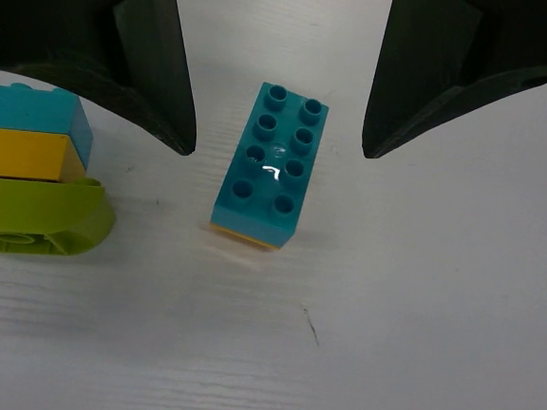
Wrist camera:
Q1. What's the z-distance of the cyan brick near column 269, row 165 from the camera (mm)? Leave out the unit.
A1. 143

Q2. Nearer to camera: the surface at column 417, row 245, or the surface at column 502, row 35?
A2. surface at column 502, row 35

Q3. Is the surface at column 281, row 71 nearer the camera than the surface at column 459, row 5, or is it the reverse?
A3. surface at column 459, row 5

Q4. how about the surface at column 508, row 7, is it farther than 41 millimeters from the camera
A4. yes

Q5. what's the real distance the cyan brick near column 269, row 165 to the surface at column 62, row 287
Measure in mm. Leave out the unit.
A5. 95

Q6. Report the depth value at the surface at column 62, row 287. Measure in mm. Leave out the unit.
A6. 146

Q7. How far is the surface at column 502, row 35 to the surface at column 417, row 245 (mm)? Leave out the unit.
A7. 144

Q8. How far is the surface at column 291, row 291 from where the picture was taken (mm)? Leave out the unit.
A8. 168

